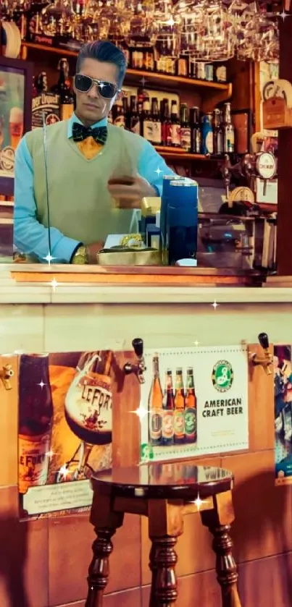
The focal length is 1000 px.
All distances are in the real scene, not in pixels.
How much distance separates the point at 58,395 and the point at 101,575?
500 mm

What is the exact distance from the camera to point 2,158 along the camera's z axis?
11.2 ft

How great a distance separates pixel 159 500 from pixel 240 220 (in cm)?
179

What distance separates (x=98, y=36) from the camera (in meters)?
4.48

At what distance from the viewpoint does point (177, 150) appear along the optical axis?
575cm

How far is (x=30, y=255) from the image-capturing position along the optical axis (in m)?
3.34

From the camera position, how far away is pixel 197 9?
4504mm

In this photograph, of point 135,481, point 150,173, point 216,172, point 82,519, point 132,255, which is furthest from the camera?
point 216,172

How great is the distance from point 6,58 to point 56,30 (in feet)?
0.86

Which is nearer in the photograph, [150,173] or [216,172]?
[150,173]

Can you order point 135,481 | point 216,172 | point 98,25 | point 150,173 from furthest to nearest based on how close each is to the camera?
point 216,172 > point 98,25 > point 150,173 > point 135,481

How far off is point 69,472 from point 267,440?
715 mm

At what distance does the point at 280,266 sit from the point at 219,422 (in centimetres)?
70

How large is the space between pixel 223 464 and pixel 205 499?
2.33 feet

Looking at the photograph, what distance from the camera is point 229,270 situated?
3113 millimetres

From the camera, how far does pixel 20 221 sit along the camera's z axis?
11.1 feet

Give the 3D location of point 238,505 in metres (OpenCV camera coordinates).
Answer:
(0.26, 0.57, 2.84)

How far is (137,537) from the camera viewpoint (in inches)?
103

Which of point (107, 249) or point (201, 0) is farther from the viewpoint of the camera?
point (201, 0)

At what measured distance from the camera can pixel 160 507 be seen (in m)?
2.04

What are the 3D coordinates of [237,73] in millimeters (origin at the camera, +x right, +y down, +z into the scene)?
(564, -1424, 6188)

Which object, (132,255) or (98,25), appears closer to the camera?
(132,255)

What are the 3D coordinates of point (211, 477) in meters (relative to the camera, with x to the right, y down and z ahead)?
(0.14, 0.37, 2.13)
